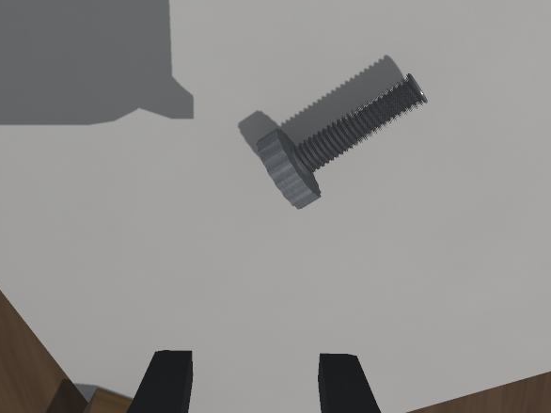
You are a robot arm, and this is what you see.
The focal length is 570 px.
Query: Find the left/right offset of the bolt relative to the tips of the gripper. In mm, please. Leave out the unit. Use signs: + is right.
Result: 20
Query: What move in the plane normal to the approach direction makes the tool tip face the point at column 204, row 109 head-on (mm)? Leave out the unit. Count right and up as positive.
Result: [-17, 17]
Query: Determine whether the point at column 429, row 303 is within 71 millimeters of the end-effector fingertips.
Result: nope
Query: Is the point at column 150, row 318 leftward or rightward of the gripper?
Result: left
